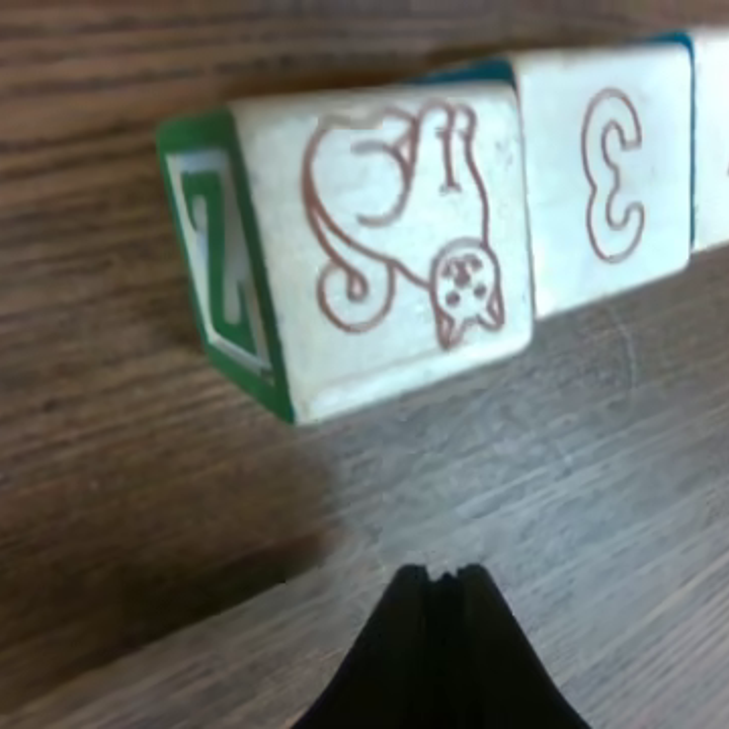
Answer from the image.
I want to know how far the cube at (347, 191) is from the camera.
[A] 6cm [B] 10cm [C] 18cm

[A]

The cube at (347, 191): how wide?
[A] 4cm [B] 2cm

[A]

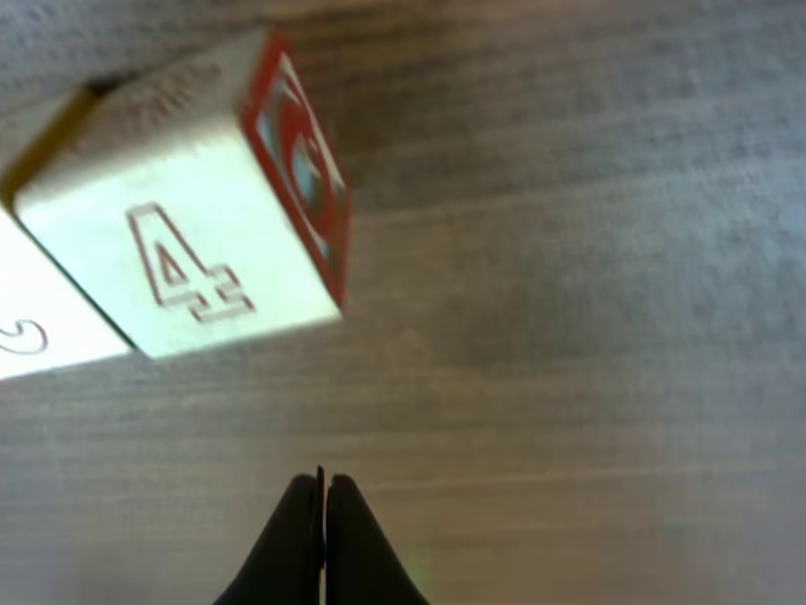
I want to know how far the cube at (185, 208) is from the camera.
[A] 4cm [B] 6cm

[B]

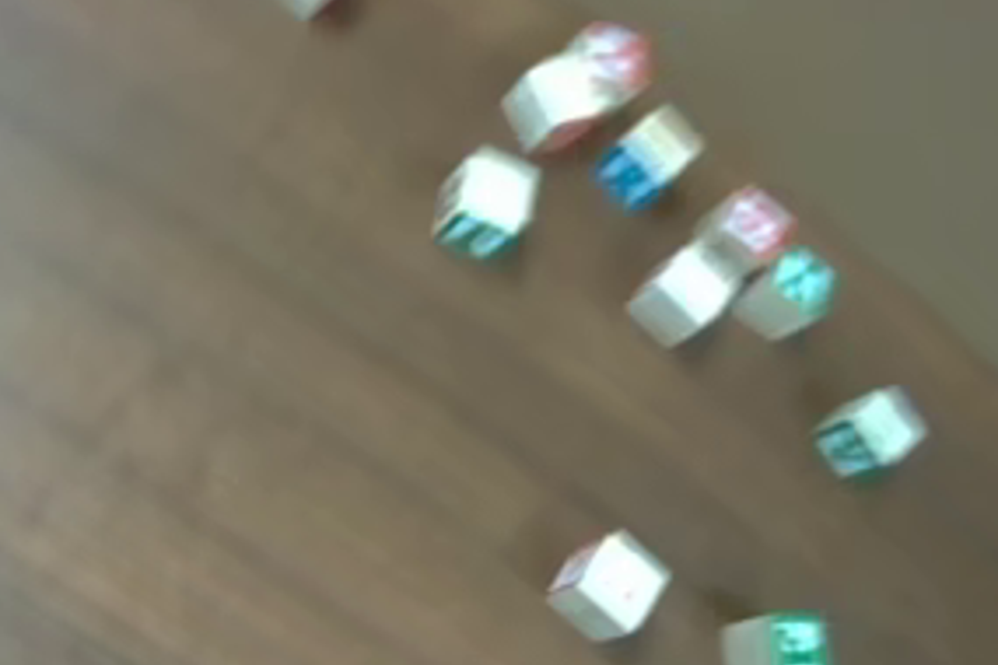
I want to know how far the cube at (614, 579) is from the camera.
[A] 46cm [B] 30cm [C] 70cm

[A]

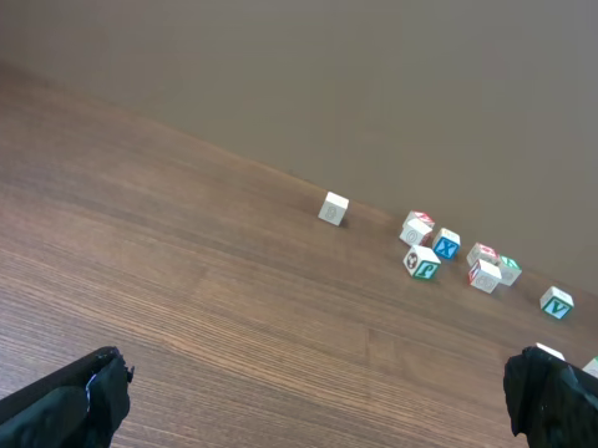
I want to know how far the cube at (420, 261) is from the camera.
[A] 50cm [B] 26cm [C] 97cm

[A]

